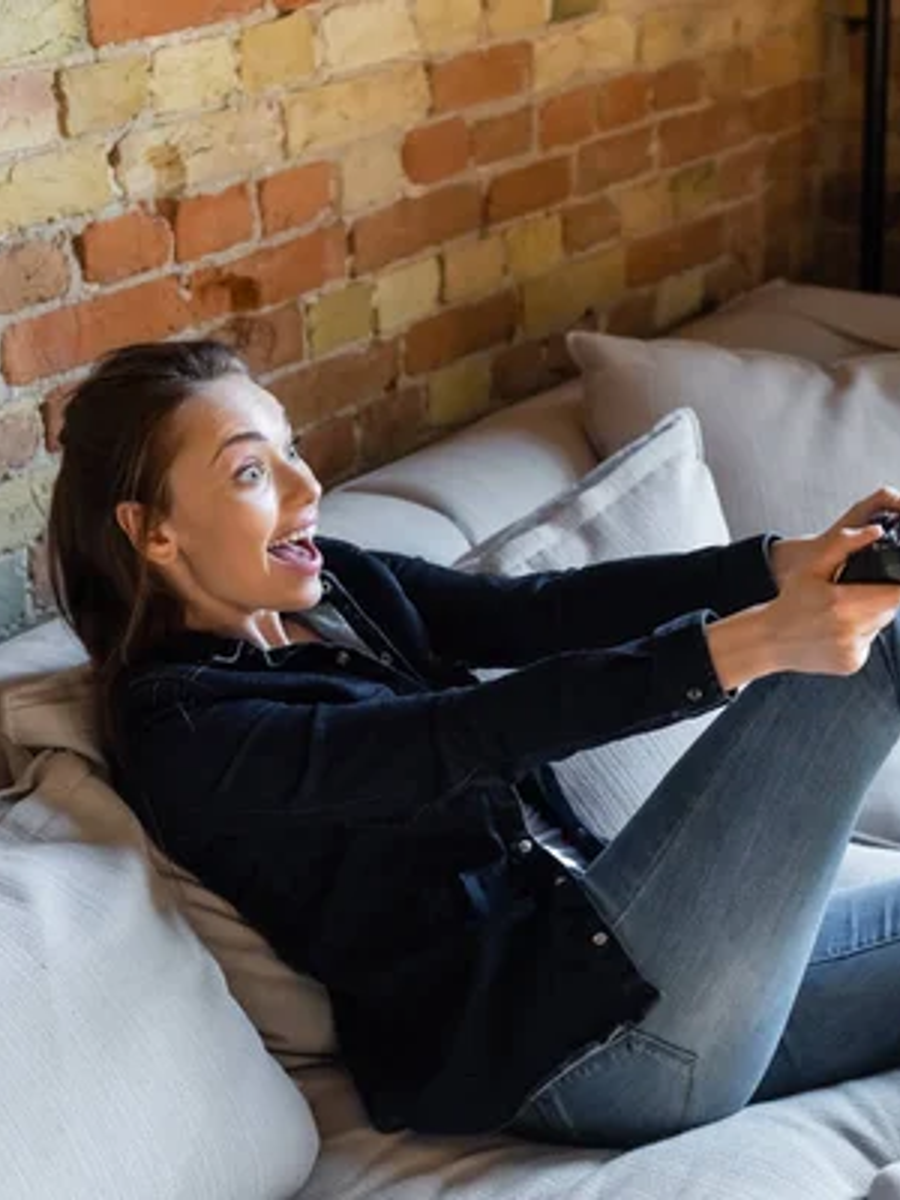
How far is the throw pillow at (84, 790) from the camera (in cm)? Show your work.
Opposite edges: (20, 685), (305, 1064)
True size ≈ 36.6 cm
Size in pixels = sqrt((305 - 20)^2 + (1064 - 685)^2) = 474 px
Focal length ≈ 2220 px
Distance = focal length * true size / size in pixels = 2220 * 36.6 / 474 = 171.4 cm
